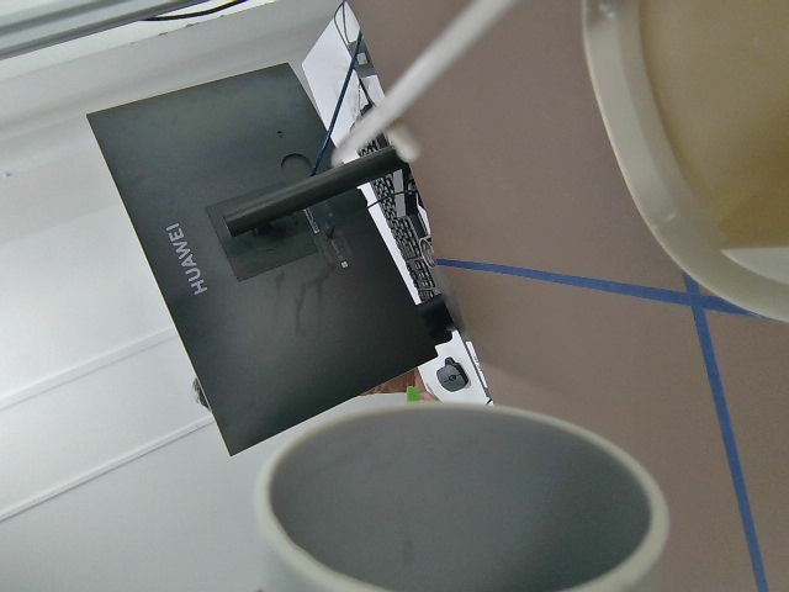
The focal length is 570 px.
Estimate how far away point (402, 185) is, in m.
0.893
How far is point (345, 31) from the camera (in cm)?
98.6
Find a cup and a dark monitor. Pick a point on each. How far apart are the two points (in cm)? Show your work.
Cup: pixel (456, 498), depth ≈ 15.6 cm
Dark monitor: pixel (297, 317), depth ≈ 79.3 cm
Offset in the image plane ≈ 15.5 cm
Depth offset = 79.3 - 15.6 = 63.7 cm
Total distance = √(offset in the image plane² + depth offset²) = √(15.5² + 63.7²) = 65.6 cm
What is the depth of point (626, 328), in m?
0.456
